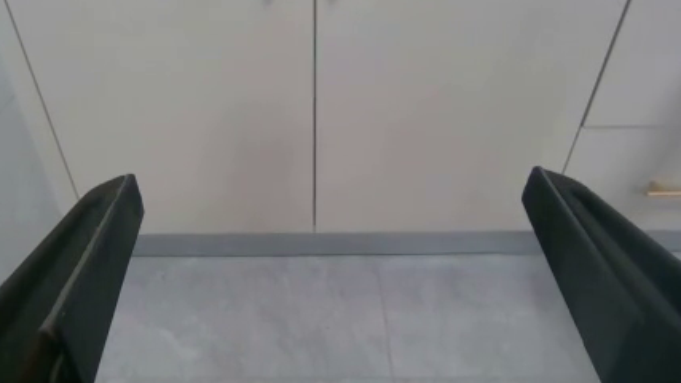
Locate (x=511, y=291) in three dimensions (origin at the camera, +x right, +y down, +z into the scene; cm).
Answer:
(31.7, 18.8, 99.9)

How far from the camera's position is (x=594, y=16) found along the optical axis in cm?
72.7

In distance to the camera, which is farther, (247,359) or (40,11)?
(247,359)

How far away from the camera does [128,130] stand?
2.558ft

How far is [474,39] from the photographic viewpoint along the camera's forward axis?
73.5 centimetres

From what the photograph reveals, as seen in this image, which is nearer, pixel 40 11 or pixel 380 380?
pixel 40 11

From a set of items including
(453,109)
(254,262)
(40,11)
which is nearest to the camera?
(40,11)

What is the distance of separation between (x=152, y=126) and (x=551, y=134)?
0.616m

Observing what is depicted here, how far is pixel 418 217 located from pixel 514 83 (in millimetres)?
280

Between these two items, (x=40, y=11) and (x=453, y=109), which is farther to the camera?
(x=453, y=109)

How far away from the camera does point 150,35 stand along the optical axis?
2.278ft

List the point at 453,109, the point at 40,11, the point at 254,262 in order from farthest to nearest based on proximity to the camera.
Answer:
the point at 254,262
the point at 453,109
the point at 40,11

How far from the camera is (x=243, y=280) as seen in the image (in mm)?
998

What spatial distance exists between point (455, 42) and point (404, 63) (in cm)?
7.3

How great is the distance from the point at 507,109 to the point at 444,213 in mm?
217

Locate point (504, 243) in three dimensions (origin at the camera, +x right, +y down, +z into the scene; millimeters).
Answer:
(322, 104, 1060)

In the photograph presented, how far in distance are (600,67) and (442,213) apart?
0.327 metres

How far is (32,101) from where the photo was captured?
0.737 metres

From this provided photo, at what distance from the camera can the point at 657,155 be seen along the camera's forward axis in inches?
34.75

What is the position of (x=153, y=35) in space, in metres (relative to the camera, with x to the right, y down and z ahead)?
(-0.253, -0.210, 0.695)

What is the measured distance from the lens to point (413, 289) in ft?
3.269

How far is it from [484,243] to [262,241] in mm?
438

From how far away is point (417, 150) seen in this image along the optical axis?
0.847m
